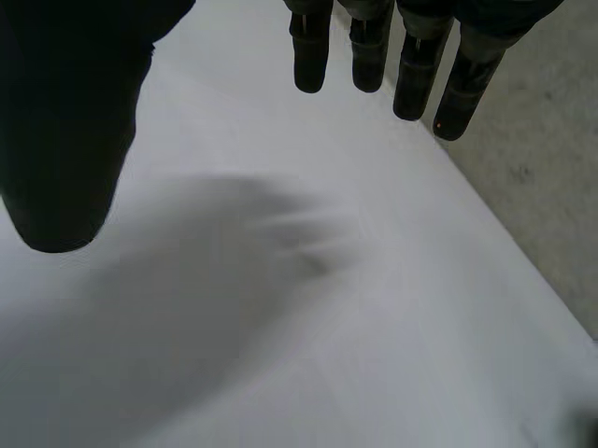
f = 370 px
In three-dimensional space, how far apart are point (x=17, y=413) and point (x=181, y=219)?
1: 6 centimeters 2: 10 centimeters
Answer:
2
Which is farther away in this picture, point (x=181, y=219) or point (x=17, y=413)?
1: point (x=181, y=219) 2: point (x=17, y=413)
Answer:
1
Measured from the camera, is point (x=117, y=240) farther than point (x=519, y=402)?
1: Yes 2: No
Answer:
2
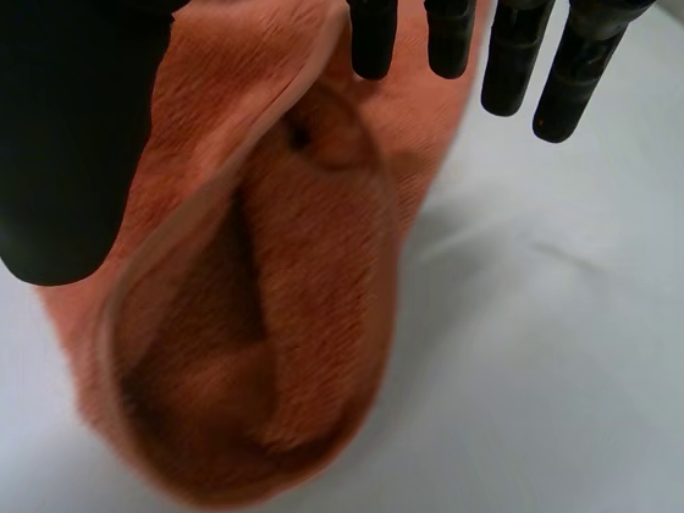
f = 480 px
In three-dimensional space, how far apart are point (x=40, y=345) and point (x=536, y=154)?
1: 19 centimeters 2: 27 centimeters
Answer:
2
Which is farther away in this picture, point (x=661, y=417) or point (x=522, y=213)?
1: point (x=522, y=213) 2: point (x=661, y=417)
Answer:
1
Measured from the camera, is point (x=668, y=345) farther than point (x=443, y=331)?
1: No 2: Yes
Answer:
2
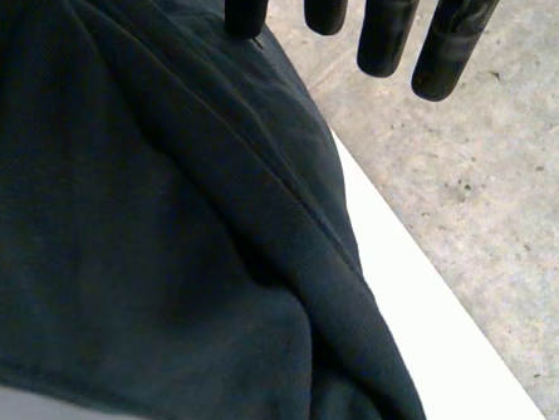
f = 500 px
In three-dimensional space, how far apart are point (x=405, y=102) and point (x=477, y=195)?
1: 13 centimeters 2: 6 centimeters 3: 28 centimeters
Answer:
1
